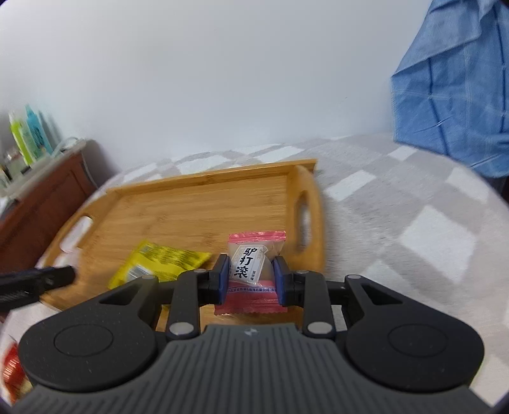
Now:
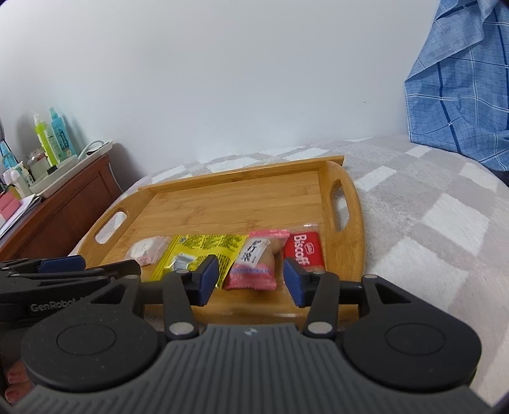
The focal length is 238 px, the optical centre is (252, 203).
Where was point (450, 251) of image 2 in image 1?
[427, 278]
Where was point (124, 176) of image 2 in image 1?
[99, 172]
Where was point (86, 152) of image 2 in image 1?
[60, 149]
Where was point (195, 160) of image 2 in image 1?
[167, 157]
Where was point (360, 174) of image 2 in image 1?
[334, 179]
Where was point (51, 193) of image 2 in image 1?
[24, 196]
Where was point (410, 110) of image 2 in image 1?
[396, 107]
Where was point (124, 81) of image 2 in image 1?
[96, 76]
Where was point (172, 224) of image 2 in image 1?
[134, 232]
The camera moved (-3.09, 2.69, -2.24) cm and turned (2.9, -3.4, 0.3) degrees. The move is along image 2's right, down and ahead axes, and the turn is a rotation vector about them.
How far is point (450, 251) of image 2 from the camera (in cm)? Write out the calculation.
In image 1: (427, 278)
Lens distortion: too large to triangulate
Estimated depth ≈ 17.3 cm
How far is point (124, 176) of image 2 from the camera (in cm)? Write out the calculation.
In image 1: (99, 172)
Lens distortion: too large to triangulate
Estimated depth ≈ 70.9 cm
